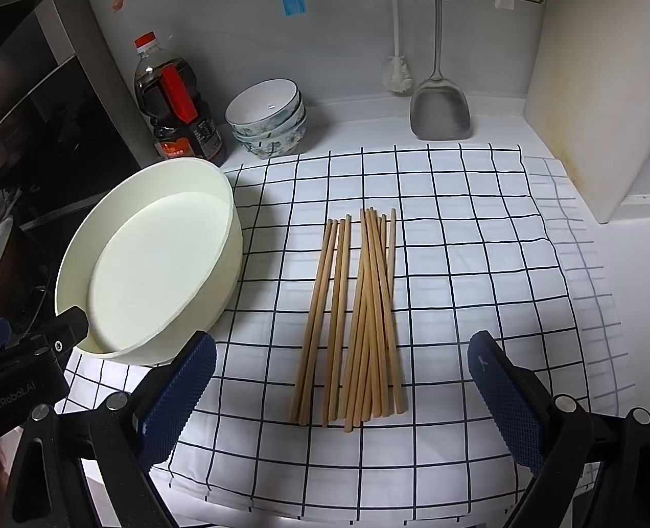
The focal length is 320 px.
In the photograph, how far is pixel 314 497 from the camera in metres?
0.221

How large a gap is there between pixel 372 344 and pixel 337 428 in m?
0.087

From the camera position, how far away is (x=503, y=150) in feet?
1.247

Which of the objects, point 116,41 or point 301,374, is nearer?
point 301,374

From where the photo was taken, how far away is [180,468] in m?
0.245

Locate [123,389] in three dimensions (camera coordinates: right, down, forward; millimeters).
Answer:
(-246, 153, 303)

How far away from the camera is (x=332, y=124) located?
51.3 centimetres

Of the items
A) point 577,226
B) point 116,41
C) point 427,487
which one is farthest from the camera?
point 116,41

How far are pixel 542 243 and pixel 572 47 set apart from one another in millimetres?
301

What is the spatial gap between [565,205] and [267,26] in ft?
1.681

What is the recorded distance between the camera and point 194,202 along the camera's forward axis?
16.50 inches

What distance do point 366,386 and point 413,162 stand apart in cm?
29.8

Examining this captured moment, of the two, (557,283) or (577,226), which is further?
(577,226)

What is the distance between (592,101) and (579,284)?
25.3cm

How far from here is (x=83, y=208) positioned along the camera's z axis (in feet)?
1.791

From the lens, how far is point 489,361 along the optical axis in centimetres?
9.0

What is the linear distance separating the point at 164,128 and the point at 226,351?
1.136ft

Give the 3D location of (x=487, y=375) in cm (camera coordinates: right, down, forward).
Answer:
(5.3, 3.8, 9.0)

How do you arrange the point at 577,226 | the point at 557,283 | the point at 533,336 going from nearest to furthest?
the point at 533,336 < the point at 557,283 < the point at 577,226

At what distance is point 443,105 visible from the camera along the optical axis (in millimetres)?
390

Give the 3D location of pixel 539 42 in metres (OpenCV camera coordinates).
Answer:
(0.355, -0.373, 0.336)

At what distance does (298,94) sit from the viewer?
41.1 cm

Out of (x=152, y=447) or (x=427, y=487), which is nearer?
(x=152, y=447)
